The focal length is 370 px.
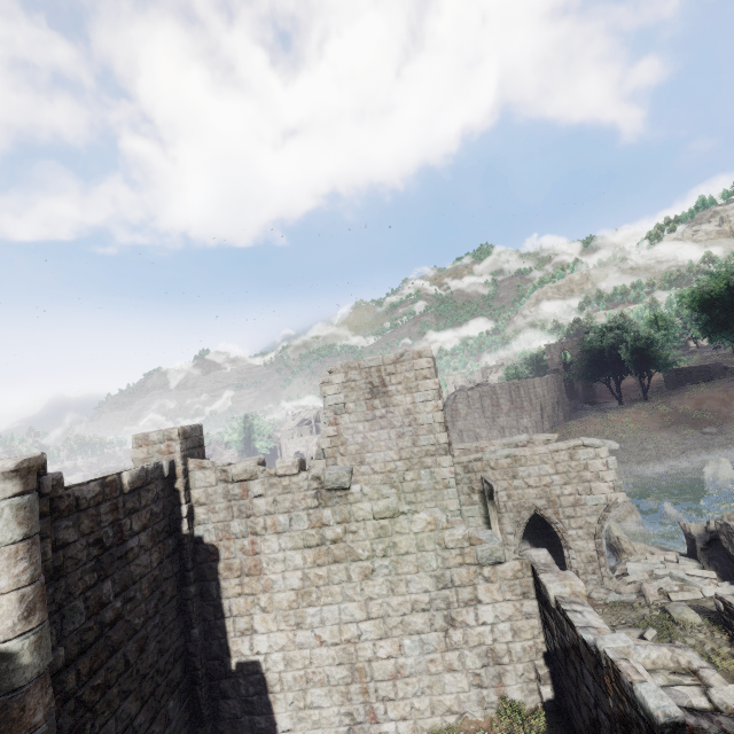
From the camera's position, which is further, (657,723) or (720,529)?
(720,529)

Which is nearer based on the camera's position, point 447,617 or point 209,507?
point 447,617

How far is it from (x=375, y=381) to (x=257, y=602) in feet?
26.9

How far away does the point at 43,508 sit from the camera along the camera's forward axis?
588cm

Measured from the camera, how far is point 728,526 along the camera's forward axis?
1171 cm

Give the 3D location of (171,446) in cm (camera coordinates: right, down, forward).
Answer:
(-519, 211, 973)

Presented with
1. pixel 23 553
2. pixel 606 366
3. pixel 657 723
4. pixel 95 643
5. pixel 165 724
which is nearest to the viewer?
pixel 657 723

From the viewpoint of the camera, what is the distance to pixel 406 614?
361 inches

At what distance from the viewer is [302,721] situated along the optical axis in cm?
909

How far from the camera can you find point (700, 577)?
12469 mm

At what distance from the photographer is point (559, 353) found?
63938mm

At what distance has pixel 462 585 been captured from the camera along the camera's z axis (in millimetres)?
9180

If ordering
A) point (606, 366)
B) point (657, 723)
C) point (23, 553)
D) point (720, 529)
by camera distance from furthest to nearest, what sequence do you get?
point (606, 366) > point (720, 529) > point (23, 553) > point (657, 723)

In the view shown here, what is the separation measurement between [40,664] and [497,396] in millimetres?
40101

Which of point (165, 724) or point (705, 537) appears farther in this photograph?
point (705, 537)

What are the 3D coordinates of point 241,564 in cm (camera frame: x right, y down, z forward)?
(-326, 514, 953)

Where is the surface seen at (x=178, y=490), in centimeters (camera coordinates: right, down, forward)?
(-493, 322, 959)

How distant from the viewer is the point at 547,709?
8641mm

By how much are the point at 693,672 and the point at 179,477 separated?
10524 mm

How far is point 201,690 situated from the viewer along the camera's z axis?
902cm

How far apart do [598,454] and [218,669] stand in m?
13.9

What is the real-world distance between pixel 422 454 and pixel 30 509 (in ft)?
37.0

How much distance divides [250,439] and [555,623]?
248 feet
